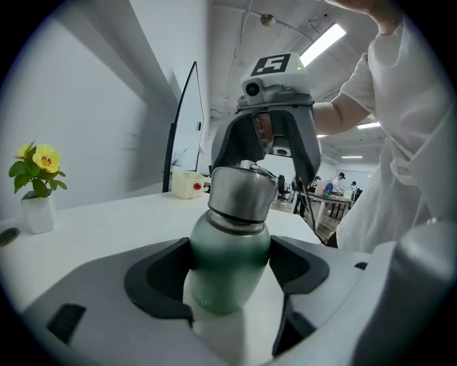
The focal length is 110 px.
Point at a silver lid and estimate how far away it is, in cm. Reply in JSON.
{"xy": [241, 194], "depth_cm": 7.5}
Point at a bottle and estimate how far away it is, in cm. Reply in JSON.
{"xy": [230, 235], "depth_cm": 7.7}
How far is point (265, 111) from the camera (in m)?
0.123
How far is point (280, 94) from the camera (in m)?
0.100
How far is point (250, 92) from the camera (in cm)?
11.4
